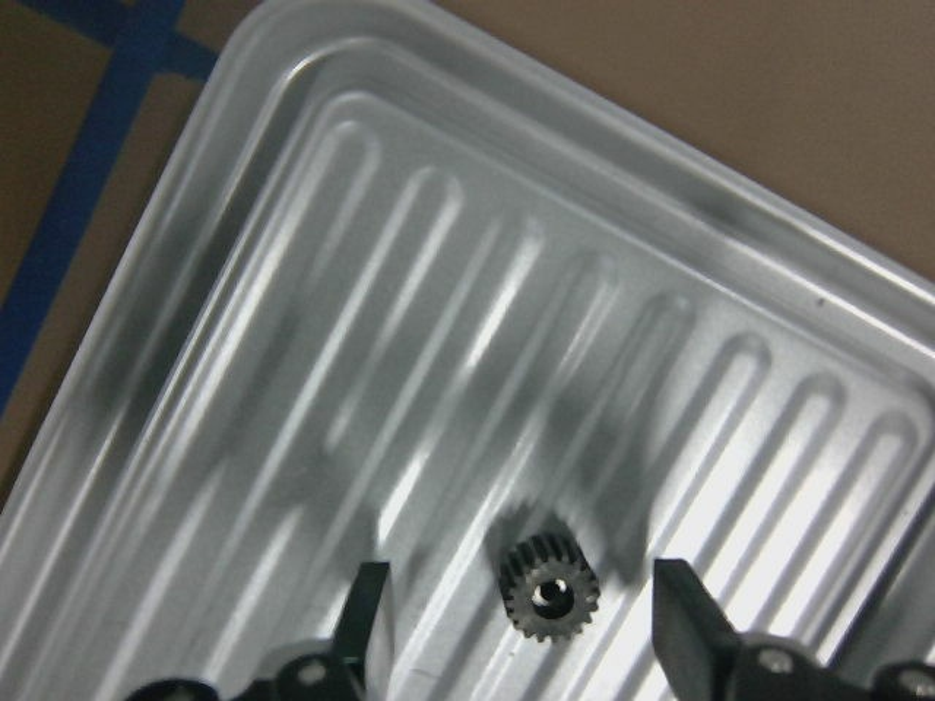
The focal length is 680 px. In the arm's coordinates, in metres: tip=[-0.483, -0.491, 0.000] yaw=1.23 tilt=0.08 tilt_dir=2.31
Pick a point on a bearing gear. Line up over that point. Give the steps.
Bearing gear: at (550, 590)
Spot straight below the gripper: (520, 595)
Error right in the picture ≈ 0.006 m
Error up in the picture ≈ 0.004 m
Picture right, in the arm's axes = (cos(yaw), sin(yaw)) = (cos(1.23), sin(1.23)) = (0.334, 0.942)
Picture up, in the arm's axes = (-sin(yaw), cos(yaw)) = (-0.942, 0.334)
Move = error right × picture right + error up × picture up = 0.006 × (0.334, 0.942) + 0.004 × (-0.942, 0.334) = (-0.002, 0.007) m
Goal = tip + move = (-0.483, -0.491) + (-0.002, 0.007) = (-0.485, -0.484) m
Length of the move = √((-0.002)² + 0.007²) = 0.007 m
Lined up before moving (within 0.02 m)? 0.007 < 0.02, so yes
